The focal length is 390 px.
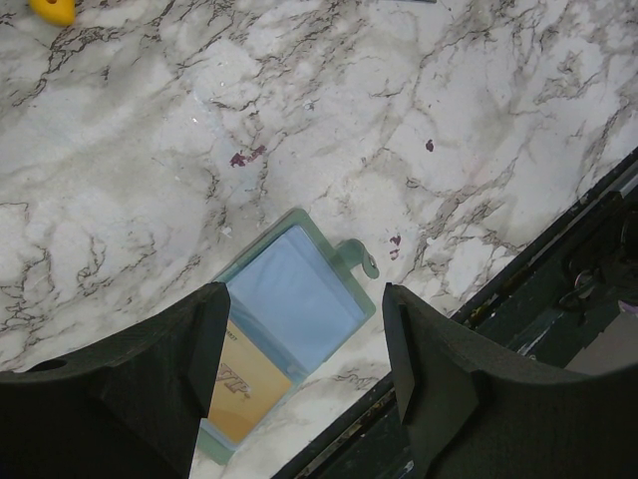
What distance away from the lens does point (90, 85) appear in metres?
0.214

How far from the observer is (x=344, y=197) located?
28.6 cm

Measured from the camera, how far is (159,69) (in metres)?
0.226

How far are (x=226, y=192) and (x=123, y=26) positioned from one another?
10.7 cm

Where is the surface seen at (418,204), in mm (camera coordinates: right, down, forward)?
(77, -32, 314)

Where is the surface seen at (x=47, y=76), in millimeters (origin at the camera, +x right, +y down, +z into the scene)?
(-147, -89, 206)

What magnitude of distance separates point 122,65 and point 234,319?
0.541 ft

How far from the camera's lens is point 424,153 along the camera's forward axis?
309 millimetres

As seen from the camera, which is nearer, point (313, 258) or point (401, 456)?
point (313, 258)

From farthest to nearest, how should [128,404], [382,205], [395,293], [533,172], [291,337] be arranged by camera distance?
1. [533,172]
2. [382,205]
3. [291,337]
4. [395,293]
5. [128,404]

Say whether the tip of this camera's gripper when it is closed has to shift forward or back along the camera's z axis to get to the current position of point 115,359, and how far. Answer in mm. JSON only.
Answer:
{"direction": "back", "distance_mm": 73}

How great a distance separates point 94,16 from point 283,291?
19.4 cm

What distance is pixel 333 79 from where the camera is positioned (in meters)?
0.269

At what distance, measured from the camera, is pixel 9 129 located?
20.3 cm

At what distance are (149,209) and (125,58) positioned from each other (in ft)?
0.281

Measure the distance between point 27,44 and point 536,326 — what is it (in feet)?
1.498

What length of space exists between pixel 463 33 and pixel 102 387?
34.2cm

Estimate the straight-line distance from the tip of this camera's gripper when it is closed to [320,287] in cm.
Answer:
13.2

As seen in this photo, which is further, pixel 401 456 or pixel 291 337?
pixel 401 456

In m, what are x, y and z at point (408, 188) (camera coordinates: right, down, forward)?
(0.067, -0.044, 0.307)

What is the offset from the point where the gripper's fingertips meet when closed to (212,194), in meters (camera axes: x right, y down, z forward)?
(-0.063, -0.051, 0.100)

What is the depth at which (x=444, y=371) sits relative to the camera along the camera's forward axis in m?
0.081

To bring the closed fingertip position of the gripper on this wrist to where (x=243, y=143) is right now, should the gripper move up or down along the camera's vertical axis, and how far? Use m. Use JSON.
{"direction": "up", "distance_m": 0.084}

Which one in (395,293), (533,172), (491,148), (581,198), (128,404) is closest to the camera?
(128,404)

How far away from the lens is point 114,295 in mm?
235

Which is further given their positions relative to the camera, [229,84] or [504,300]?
[504,300]

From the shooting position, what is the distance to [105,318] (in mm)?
234
